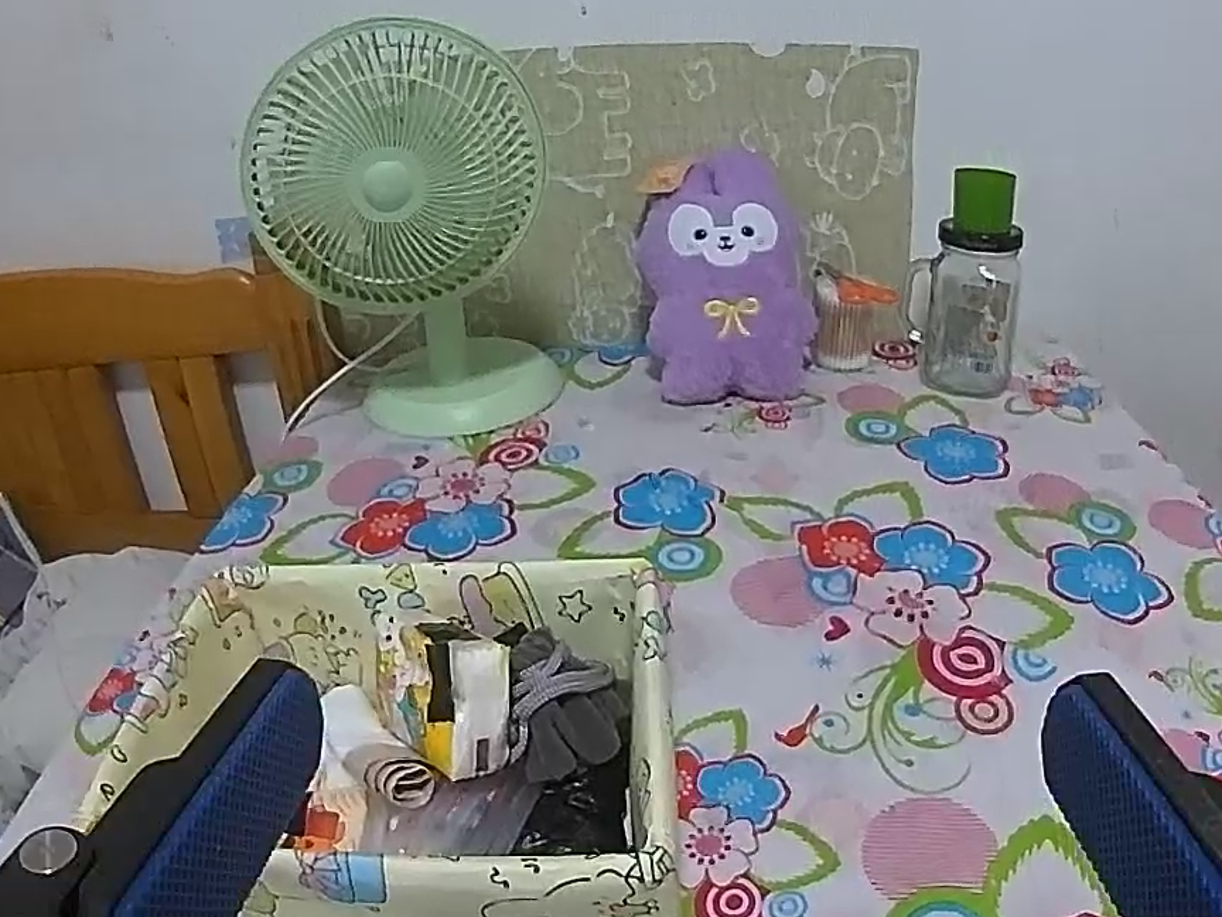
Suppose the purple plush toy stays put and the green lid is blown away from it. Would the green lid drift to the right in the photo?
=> yes
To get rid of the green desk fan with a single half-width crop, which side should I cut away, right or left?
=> left
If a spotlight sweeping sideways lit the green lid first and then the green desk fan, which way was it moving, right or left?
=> left
